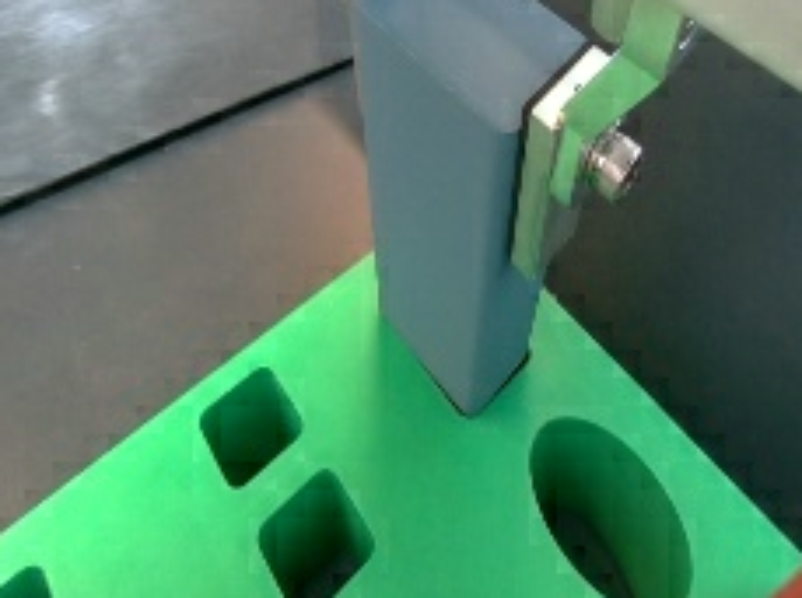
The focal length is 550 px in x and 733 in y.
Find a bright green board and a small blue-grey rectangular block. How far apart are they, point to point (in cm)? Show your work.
Bright green board: pixel (155, 564), depth: about 15.7 cm
Small blue-grey rectangular block: pixel (450, 54), depth: about 11.8 cm
Difference in the image plane: about 13.0 cm
Depth difference = 15.7 - 11.8 = 3.9 cm
Total distance = sqrt(difference in the image plane^2 + depth difference^2) = sqrt(13.0^2 + 3.9^2) = 13.6 cm
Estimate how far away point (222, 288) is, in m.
0.276
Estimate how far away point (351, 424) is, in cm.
18.4
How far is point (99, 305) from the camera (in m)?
0.267
